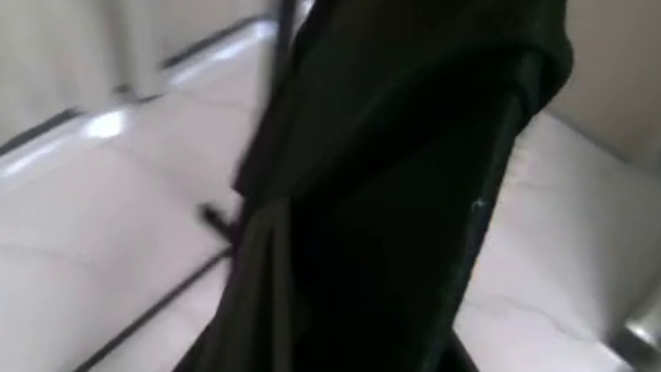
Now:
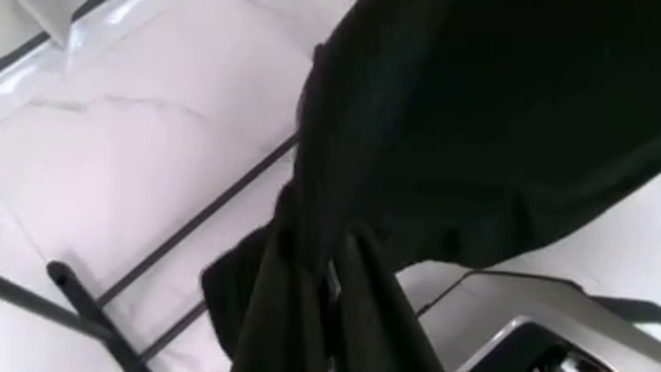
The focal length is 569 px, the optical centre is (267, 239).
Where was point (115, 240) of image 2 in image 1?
out of view
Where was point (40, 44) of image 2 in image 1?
out of view
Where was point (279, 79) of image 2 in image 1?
[166, 232]
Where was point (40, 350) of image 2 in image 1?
out of view
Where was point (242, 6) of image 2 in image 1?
[134, 165]
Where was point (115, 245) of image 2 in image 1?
out of view
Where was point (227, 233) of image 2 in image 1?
out of view
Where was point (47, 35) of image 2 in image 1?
out of view
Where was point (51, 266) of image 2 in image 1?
out of view
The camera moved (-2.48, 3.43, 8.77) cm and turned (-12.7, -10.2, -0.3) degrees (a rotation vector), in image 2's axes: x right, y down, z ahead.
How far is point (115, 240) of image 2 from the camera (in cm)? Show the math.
Same point in image 1: out of view, so can't triangulate
Depth by eye ≈ 114.6 cm
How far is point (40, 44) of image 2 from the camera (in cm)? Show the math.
Same point in image 1: out of view, so can't triangulate
Depth by eye ≈ 128.9 cm
